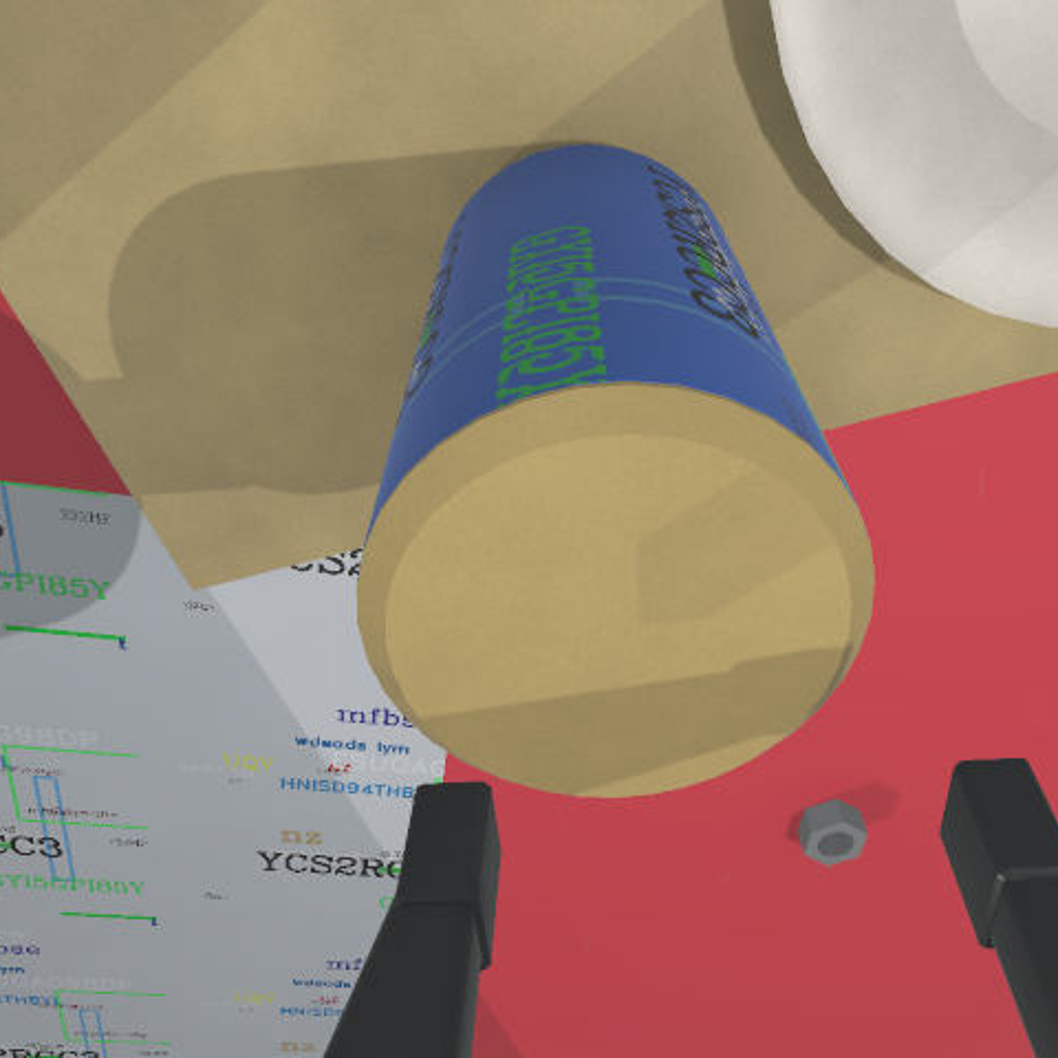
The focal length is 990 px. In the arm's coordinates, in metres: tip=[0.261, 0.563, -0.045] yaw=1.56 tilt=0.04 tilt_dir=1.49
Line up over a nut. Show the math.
Nut: pixel (838, 834)
Going straight down, the gripper lands at: (697, 683)
Error right in the image: about 0.066 m
Error up in the image: about -0.189 m
Image right, in the arm's axes = (cos(yaw), sin(yaw)) = (cos(1.56), sin(1.56)) = (0.011, 1.000)
Image up, in the arm's axes = (-sin(yaw), cos(yaw)) = (-1.000, 0.011)
Move = error right * image right + error up * image up = 0.066 * (0.011, 1.000) + (-0.189) * (-1.000, 0.011) = (0.190, 0.064) m
Target = tip + move = (0.261, 0.563) + (0.190, 0.064) = (0.451, 0.627) m
Length of the move = sqrt(0.190^2 + 0.064^2) = 0.200 m
Lined up to begin with (within 0.02 m)? 0.200 >= 0.02, so no
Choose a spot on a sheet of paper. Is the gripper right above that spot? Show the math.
Sheet of paper: pixel (142, 787)
Going straight down, the gripper lands at: (697, 683)
Error right in the image: about -0.155 m
Error up in the image: about -0.145 m
Image right, in the arm's axes = (cos(yaw), sin(yaw)) = (cos(1.56), sin(1.56)) = (0.011, 1.000)
Image up, in the arm's axes = (-sin(yaw), cos(yaw)) = (-1.000, 0.011)
Move = error right * image right + error up * image up = -0.155 * (0.011, 1.000) + (-0.145) * (-1.000, 0.011) = (0.143, -0.157) m
Target = tip + move = (0.261, 0.563) + (0.143, -0.157) = (0.404, 0.406) m
Length of the move = sqrt(0.143^2 + (-0.157)^2) = 0.212 m
Lined up (within 0.02 m)? 0.212 >= 0.02, so no
